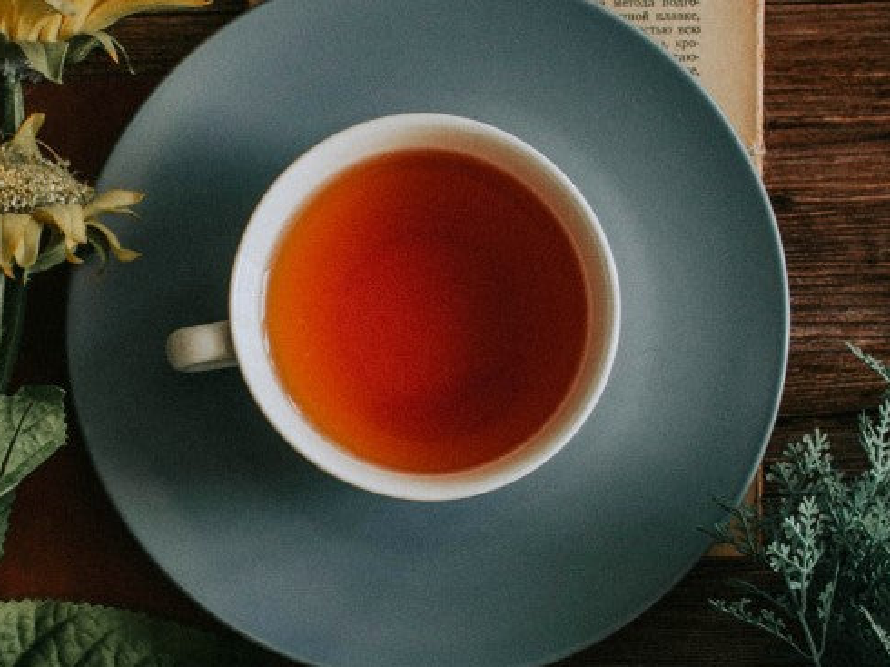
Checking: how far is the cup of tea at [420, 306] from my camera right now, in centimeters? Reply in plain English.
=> Seen from the camera, the cup of tea at [420, 306] lies at a depth of 58.2 centimeters.
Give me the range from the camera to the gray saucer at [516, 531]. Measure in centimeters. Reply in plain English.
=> From the viewpoint of this photo, the gray saucer at [516, 531] is 57.8 centimeters away.
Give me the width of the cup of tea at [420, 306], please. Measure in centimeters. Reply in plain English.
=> Edge to edge, the cup of tea at [420, 306] spans 9.2 centimeters.
